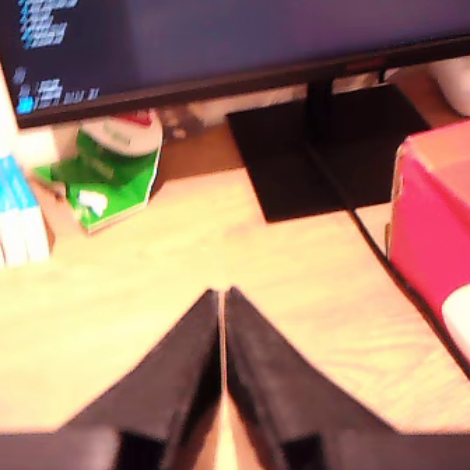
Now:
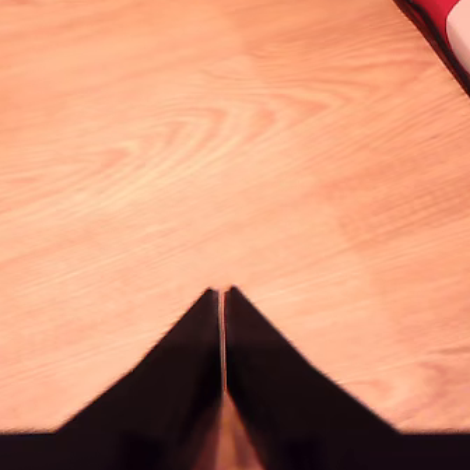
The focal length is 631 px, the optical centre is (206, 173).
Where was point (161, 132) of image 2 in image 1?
hidden
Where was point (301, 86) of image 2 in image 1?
hidden
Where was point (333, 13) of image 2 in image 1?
[338, 292]
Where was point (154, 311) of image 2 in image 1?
out of view
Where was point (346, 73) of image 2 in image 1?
[354, 355]
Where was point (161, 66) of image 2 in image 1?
hidden
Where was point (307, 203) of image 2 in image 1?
out of view
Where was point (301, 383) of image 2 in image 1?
on the gripper
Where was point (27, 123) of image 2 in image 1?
[54, 408]
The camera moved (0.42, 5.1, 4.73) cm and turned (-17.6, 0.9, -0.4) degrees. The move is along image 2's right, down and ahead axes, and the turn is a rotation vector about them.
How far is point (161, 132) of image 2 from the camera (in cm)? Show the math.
In image 1: hidden, so can't triangulate
Depth ~ 37.4 cm
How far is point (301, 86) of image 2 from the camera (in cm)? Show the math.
In image 1: hidden, so can't triangulate
Depth ~ 38.7 cm
